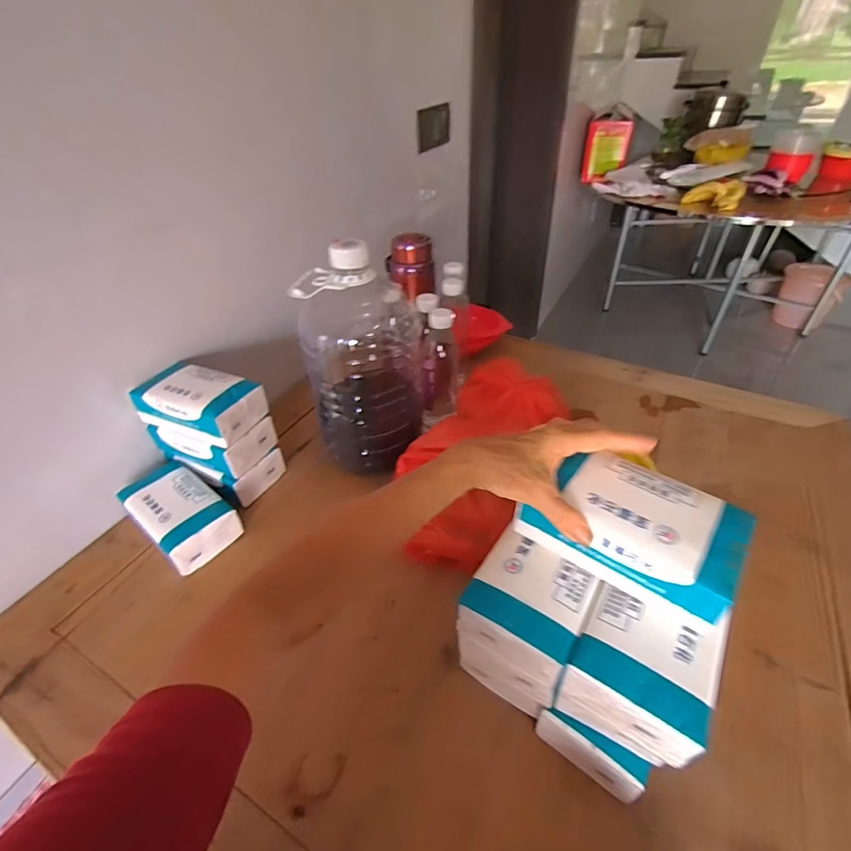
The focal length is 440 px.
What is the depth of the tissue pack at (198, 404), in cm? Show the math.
Endpoints: (141, 383), (259, 421)
Actual size ≈ 17.6 cm
Apparent size = √((259 - 141)² + (421 - 383)²) = 124 px
Depth = focal length · actual size / apparent size = 440 · 17.6 / 124 = 62.5 cm
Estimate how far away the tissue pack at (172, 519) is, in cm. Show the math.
Endpoints: (148, 473), (218, 554)
Actual size ≈ 15.1 cm
Apparent size = √((218 - 148)² + (554 - 473)²) = 107 px
Depth = focal length · actual size / apparent size = 440 · 15.1 / 107 = 62.1 cm
